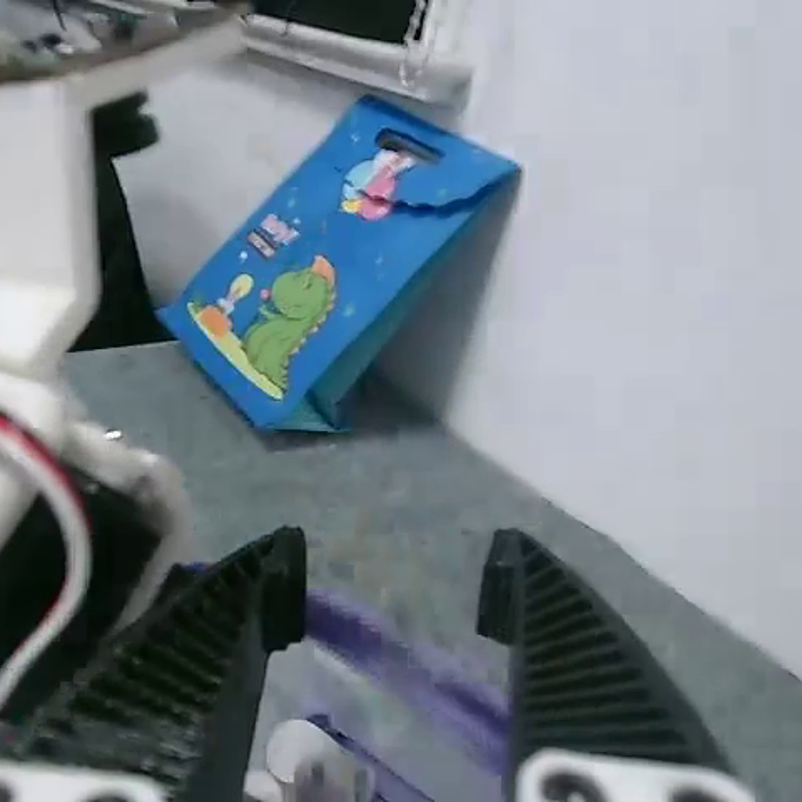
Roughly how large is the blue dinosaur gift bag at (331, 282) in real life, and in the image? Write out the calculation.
Real span ≈ 26.8 cm
Edge pixels: (227, 393), (465, 141)
Span in the image = sqrt((465 - 227)^2 + (393 - 141)^2) = 347 px
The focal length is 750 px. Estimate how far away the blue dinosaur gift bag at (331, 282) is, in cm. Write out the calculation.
Depth = focal length * real span / span in the image = 750 * 26.8 / 347 = 57.9 cm
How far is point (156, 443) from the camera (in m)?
0.521
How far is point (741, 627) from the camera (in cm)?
46.1
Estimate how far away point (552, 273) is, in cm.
54.1
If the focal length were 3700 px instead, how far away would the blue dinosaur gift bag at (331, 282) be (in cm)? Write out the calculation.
Depth = focal length * real span / span in the image = 3700 * 26.8 / 347 = 285.8 cm
